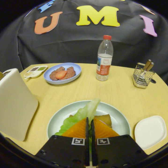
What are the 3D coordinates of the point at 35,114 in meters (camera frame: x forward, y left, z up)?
(0.196, 0.172, -0.116)

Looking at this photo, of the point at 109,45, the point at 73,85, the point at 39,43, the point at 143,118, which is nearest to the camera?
the point at 143,118

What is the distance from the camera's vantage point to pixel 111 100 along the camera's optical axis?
0.25 meters

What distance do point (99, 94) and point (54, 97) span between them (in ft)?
0.56

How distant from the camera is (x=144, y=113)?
17.4 cm

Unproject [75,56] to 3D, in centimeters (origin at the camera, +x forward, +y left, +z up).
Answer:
(61.9, 8.4, 28.1)

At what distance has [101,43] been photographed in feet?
0.82

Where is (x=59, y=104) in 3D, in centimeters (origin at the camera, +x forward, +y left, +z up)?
(24.0, 8.5, -7.9)

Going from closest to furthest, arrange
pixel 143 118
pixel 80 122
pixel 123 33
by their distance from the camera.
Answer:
pixel 80 122 < pixel 143 118 < pixel 123 33

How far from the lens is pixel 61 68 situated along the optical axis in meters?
0.43

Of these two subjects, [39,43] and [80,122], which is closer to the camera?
[80,122]

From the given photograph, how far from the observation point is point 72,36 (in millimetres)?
509

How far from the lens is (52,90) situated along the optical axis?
0.30 meters

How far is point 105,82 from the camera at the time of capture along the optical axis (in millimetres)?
345

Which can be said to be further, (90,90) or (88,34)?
(88,34)

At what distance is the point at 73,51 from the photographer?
59.5 cm

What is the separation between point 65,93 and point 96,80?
0.528 ft

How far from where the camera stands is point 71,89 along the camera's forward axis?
0.990 ft

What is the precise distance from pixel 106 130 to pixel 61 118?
0.449ft

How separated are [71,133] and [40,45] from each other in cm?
81.2

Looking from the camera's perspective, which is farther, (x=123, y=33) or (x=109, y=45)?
(x=123, y=33)

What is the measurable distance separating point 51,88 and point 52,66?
0.28m

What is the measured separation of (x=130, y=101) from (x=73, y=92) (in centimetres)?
22.5
